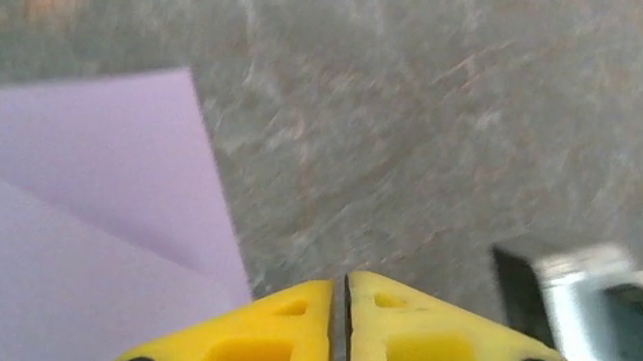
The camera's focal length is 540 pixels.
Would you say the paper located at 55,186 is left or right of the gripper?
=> left
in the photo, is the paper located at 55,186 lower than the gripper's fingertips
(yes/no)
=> no
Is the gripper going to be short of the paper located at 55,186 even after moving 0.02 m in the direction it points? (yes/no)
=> yes
